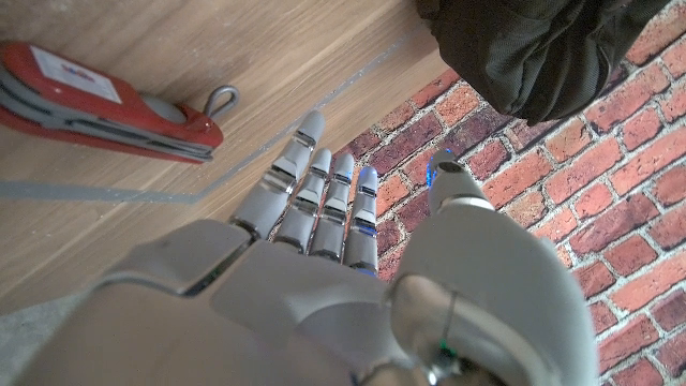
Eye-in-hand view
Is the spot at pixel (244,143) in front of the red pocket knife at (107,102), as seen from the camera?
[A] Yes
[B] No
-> B
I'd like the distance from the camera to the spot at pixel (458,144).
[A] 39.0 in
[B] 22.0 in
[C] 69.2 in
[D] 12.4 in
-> B
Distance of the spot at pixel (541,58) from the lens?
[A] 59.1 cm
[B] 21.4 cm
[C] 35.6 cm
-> B
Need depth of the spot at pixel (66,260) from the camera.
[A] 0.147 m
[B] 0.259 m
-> B
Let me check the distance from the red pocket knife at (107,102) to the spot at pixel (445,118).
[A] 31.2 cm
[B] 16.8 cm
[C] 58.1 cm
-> C
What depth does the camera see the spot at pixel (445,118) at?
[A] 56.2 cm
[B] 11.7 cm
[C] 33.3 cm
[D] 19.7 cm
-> A
